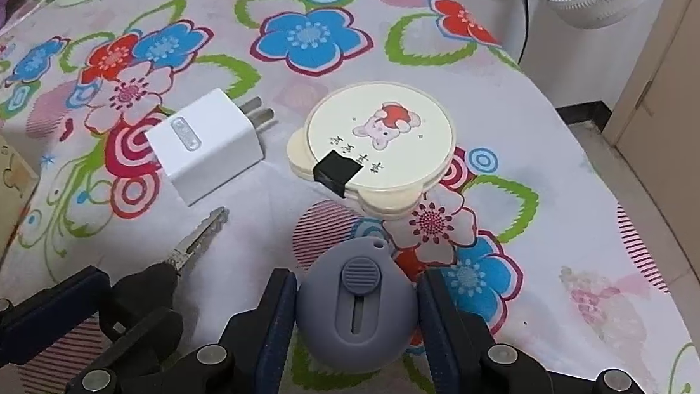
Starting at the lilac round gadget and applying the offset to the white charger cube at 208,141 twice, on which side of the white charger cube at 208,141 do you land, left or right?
left
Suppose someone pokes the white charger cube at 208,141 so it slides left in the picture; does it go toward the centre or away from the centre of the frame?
away from the centre
